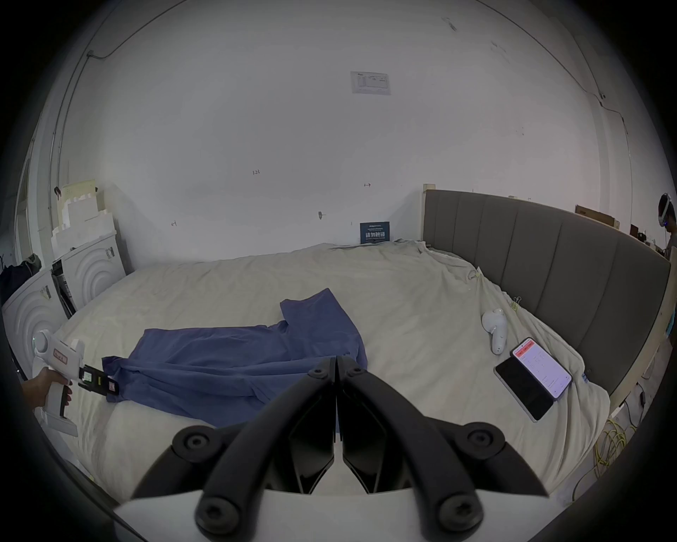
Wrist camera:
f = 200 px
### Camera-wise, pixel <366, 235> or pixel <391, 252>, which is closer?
Pixel <391, 252>, it seems.

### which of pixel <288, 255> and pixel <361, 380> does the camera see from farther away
Looks like pixel <288, 255>.

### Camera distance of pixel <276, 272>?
Pixel <276, 272> sits about 0.796 meters away.

